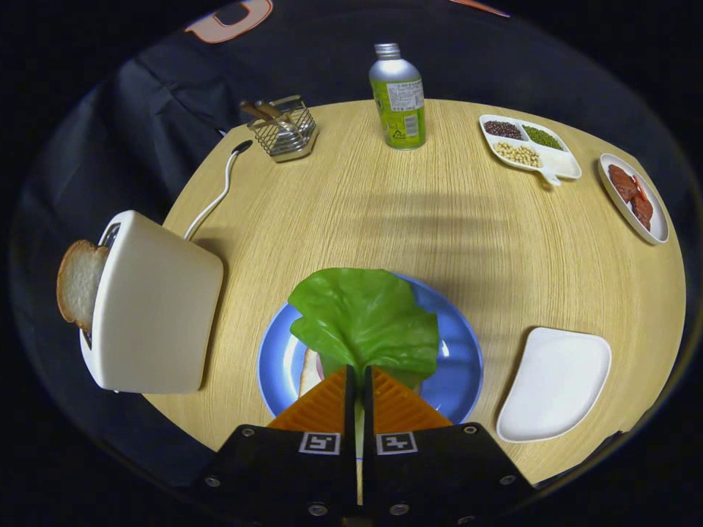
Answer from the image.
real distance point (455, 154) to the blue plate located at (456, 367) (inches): 12.5
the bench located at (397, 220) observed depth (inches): 10.7
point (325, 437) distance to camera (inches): 2.4
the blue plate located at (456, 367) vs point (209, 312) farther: point (209, 312)
